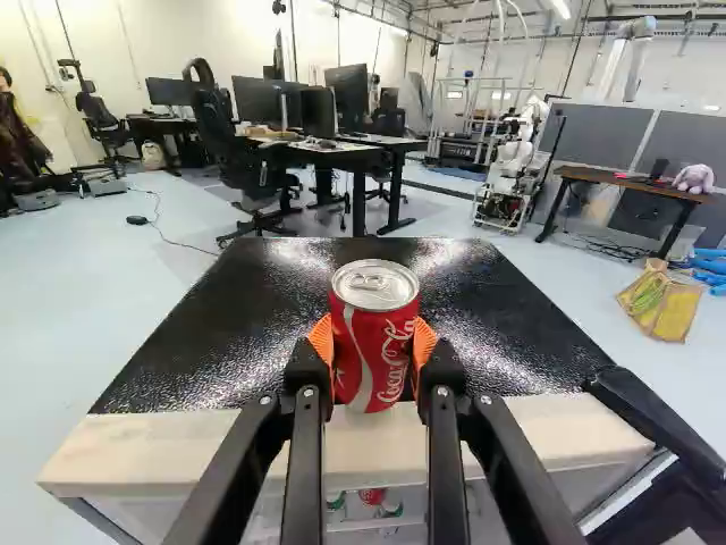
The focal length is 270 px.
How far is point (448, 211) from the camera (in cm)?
330.2
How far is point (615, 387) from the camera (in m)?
0.228
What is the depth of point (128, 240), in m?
2.196
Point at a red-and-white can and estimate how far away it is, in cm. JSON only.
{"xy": [374, 292], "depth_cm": 17.3}
